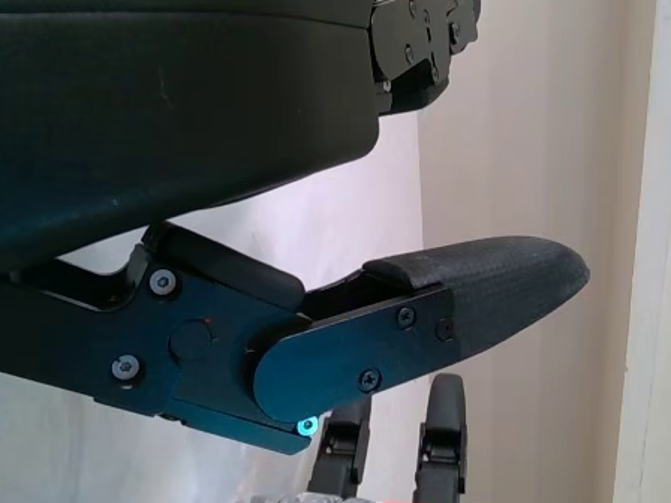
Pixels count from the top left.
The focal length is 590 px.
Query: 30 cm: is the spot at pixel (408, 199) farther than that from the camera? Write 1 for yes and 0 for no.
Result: 1
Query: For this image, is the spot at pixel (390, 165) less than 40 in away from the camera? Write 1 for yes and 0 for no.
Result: 1
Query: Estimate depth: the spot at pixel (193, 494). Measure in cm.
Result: 22.1 cm.
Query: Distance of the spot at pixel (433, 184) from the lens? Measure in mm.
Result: 626 mm.
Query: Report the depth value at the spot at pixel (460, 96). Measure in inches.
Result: 23.1 in.
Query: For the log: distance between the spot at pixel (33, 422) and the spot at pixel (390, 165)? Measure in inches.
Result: 15.4 in.
